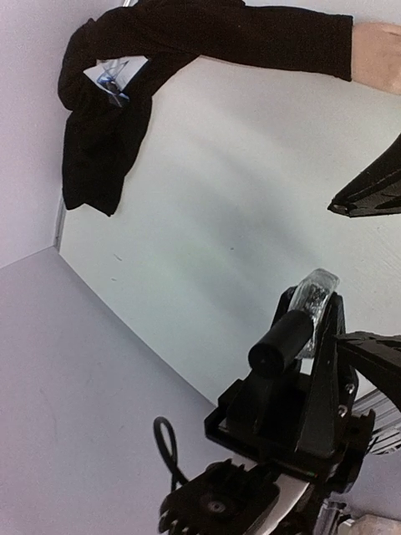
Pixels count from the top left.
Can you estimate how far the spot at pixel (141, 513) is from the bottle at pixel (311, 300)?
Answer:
54.1 centimeters
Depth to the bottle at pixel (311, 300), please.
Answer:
12.2 centimeters
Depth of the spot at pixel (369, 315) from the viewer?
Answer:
35.1 centimeters
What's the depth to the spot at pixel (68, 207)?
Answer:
55.4 centimeters
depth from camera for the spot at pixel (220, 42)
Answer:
26.2 centimeters
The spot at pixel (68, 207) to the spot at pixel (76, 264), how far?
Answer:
17.3 centimeters
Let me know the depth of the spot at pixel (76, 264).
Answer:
67.6 centimeters
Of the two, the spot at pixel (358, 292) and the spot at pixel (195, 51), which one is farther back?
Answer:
the spot at pixel (358, 292)
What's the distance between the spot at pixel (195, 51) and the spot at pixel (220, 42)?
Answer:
4.2 centimeters
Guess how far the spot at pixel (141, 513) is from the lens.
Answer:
39.9 centimeters
